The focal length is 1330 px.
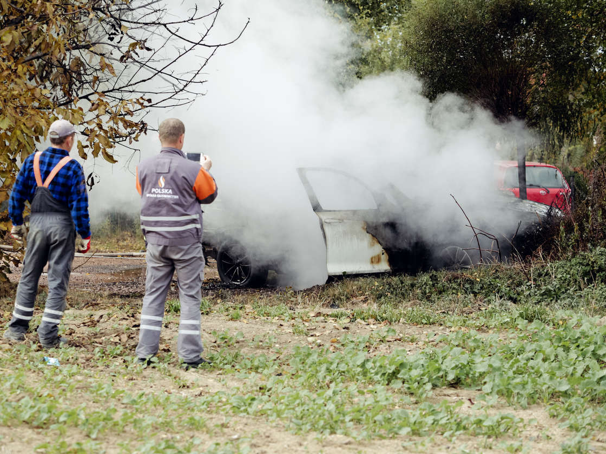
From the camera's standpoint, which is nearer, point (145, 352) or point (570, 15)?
point (145, 352)

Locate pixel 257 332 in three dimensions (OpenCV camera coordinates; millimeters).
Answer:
(-405, 931, 11789)

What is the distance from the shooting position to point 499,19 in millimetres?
20829

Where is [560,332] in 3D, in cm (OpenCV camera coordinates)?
(196, 81, 1014)

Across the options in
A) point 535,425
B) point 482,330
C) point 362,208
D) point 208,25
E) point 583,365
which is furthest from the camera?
point 208,25

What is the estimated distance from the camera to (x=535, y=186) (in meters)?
28.7

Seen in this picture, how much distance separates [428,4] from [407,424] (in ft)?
52.1

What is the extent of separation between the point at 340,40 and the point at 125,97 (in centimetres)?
719

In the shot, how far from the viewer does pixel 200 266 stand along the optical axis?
9515mm

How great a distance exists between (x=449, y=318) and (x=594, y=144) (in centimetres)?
1713

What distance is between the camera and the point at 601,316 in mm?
12353

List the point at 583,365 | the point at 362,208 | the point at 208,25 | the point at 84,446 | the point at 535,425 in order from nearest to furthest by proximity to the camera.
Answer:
1. the point at 84,446
2. the point at 535,425
3. the point at 583,365
4. the point at 362,208
5. the point at 208,25

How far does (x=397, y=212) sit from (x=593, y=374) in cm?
732

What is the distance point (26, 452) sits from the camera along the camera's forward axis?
5.89m

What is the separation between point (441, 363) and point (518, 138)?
1302 cm

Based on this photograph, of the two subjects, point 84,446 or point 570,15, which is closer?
point 84,446

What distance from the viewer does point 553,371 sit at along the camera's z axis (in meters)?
8.60

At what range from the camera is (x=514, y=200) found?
17329 mm

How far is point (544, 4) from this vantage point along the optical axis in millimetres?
20408

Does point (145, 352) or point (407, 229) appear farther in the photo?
point (407, 229)

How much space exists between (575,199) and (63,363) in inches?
345

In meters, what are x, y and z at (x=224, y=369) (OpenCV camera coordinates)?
(-0.55, 0.99, 9.29)

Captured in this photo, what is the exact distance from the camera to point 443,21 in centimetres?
2178
